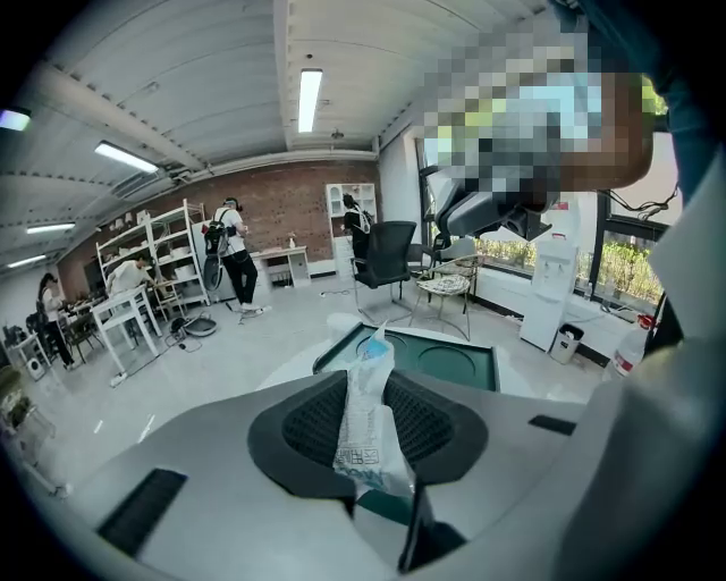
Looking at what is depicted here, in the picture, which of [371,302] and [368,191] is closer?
[371,302]

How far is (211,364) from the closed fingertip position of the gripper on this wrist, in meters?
2.139

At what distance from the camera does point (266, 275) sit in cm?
343.0

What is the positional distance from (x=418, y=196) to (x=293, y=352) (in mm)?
3664

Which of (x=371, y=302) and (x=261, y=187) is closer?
(x=371, y=302)

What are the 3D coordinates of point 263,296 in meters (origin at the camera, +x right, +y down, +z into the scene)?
(-1.994, 0.181, 3.184)

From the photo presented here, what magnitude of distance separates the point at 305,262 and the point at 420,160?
342.4cm

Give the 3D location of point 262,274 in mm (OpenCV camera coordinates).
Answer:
(-2107, -291, 3318)

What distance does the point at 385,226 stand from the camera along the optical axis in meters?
1.605

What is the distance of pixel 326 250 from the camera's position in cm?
436.7

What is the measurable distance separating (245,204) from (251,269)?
7.557 feet

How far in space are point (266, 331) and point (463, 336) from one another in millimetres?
2305

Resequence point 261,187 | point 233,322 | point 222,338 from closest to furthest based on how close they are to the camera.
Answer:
point 222,338 → point 233,322 → point 261,187

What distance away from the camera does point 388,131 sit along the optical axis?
301.1 cm

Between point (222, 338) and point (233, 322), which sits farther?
point (233, 322)

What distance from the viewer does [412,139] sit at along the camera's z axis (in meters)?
2.879

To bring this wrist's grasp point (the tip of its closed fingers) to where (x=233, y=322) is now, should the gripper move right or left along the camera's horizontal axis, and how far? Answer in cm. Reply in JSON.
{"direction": "left", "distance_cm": 194.9}

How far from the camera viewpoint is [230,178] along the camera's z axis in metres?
3.001

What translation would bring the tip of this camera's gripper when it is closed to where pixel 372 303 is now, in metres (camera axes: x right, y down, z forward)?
(0.145, 0.186, 2.477)

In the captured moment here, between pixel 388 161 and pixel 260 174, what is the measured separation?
9.988 feet

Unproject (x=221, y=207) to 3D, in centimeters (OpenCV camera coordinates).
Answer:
(-329.3, -189.3, 312.9)

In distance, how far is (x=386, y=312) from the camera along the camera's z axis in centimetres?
227.2

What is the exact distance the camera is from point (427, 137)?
8.984 ft

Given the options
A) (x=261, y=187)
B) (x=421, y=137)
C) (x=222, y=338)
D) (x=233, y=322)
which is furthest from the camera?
(x=261, y=187)

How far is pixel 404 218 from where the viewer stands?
3670 millimetres

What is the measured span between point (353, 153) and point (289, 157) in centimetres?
144.6

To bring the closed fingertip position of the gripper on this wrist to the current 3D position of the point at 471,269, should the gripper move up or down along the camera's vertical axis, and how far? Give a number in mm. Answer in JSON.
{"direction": "up", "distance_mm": 289}
